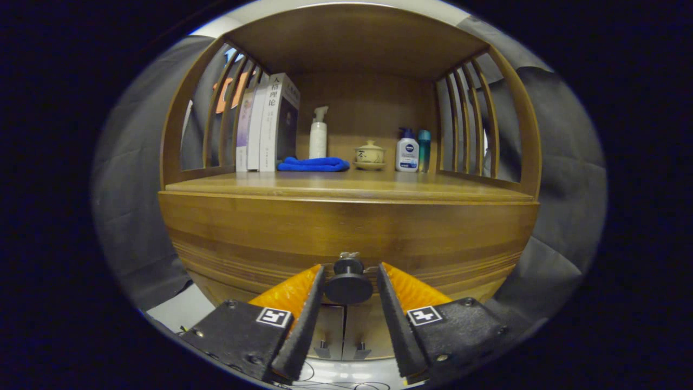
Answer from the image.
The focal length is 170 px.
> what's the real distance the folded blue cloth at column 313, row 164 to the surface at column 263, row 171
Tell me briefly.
I get 0.123 m.
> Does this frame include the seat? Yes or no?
No
